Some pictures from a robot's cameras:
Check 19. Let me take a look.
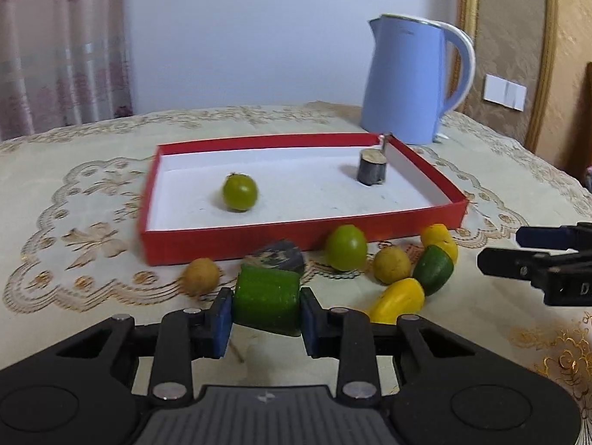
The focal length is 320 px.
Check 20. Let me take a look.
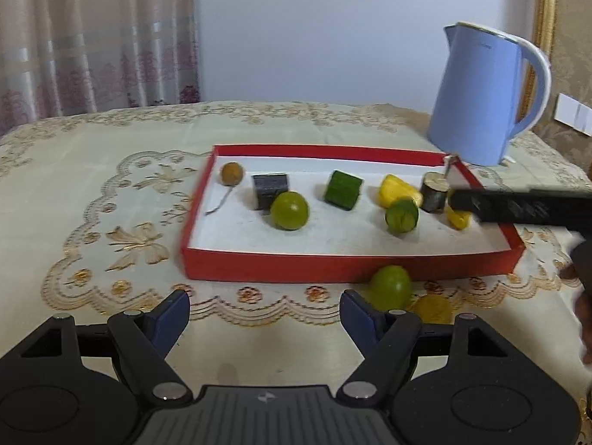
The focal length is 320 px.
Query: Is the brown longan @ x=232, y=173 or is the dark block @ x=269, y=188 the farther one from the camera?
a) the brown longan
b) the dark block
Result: a) the brown longan
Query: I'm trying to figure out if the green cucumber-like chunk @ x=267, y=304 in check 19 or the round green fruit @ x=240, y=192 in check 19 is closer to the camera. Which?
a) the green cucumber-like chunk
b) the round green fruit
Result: a) the green cucumber-like chunk
